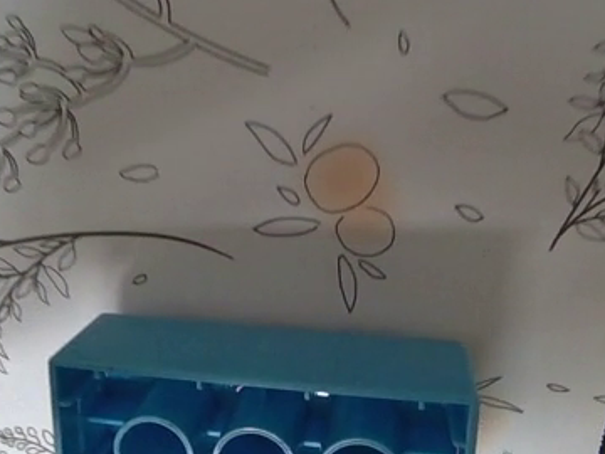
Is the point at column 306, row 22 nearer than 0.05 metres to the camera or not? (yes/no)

No

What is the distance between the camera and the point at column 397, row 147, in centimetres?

Maybe 10.8 centimetres.

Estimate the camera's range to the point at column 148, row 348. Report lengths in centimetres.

It's 10.9 centimetres away.

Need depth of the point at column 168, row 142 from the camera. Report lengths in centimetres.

Somewhere near 11.2 centimetres.

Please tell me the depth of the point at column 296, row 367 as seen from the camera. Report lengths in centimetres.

Roughly 10.5 centimetres from the viewpoint.

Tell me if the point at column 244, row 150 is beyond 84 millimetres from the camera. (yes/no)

Yes

